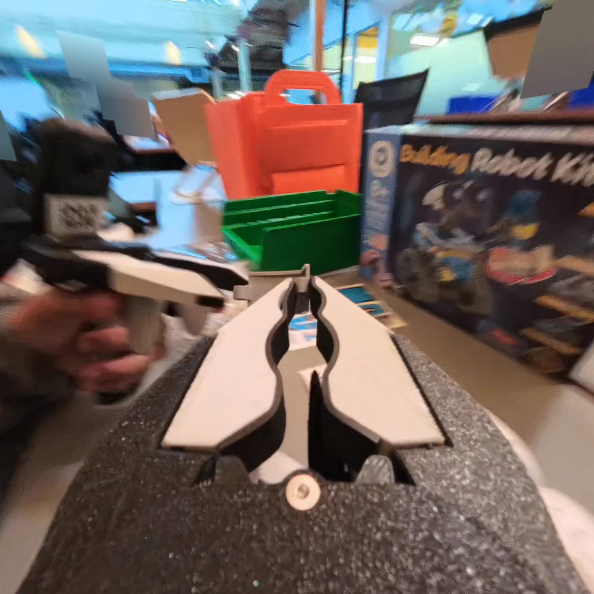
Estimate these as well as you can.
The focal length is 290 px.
Need to know the nearer one: pixel <399, 217> or pixel <364, 407>.

pixel <364, 407>

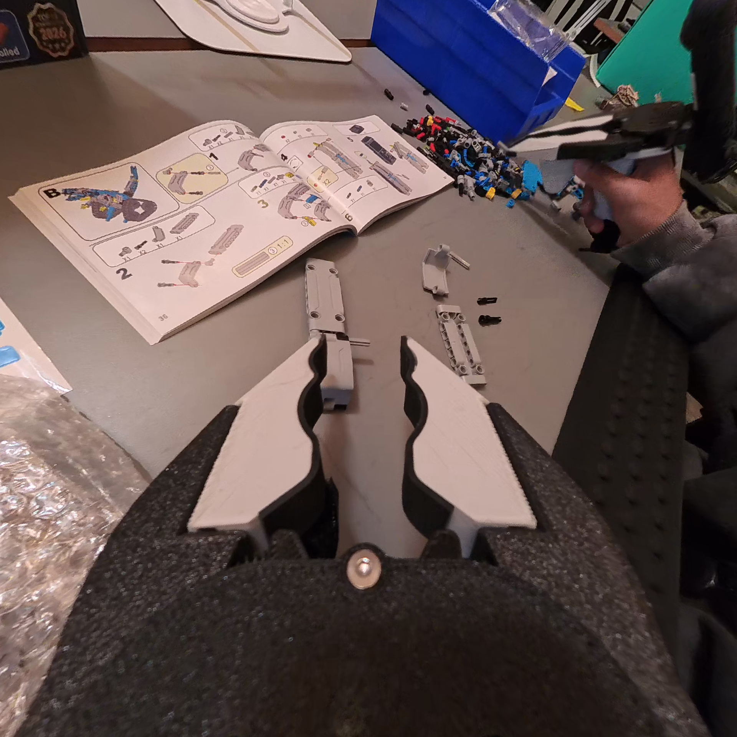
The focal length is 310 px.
Need to know the nearer one: pixel <232, 321> or pixel <63, 499>.

pixel <63, 499>

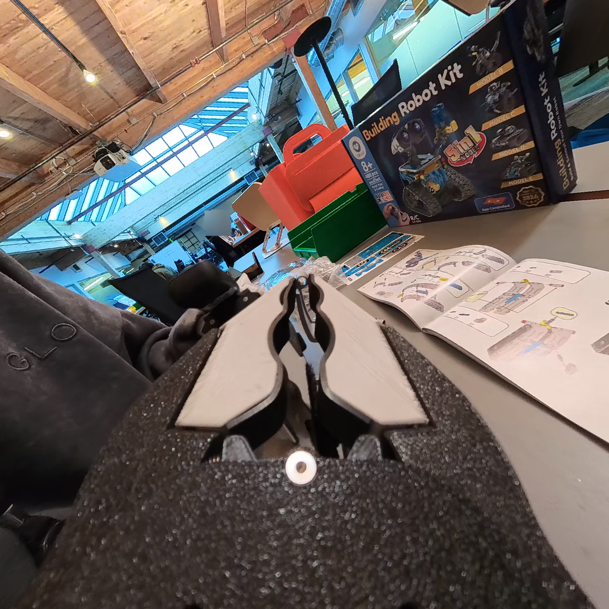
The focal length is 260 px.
Need to know the nearer one: pixel <371, 295> or pixel <114, 61>.

pixel <371, 295>

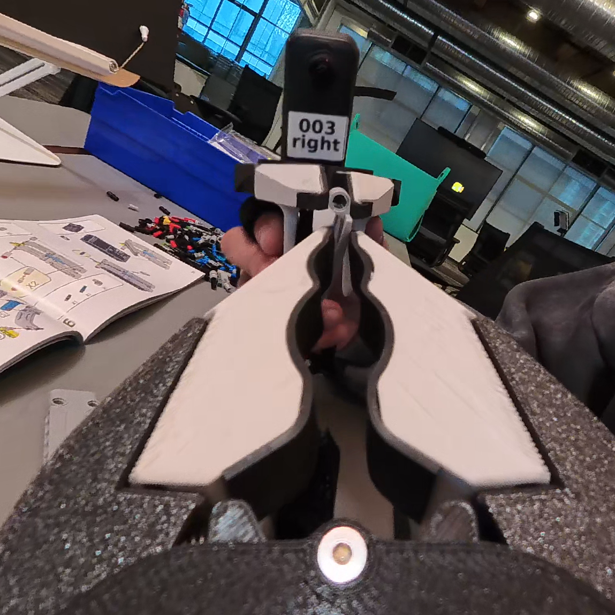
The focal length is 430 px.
Need to know the nearer one: pixel <298, 140> or pixel <146, 522>.

pixel <146, 522>

